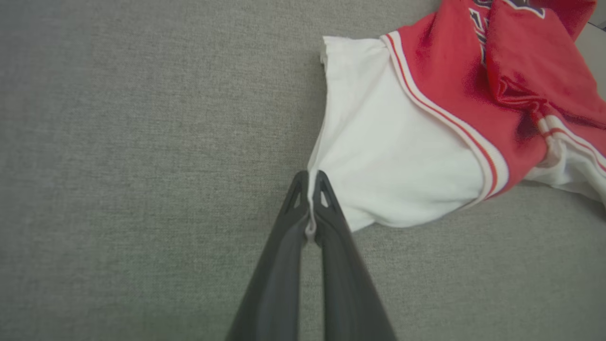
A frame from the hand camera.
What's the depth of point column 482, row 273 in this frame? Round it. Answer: The camera is 0.15 m from point column 482, row 273.
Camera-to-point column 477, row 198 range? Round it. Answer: Looks like 0.13 m.
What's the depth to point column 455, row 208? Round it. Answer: Depth: 0.14 m.
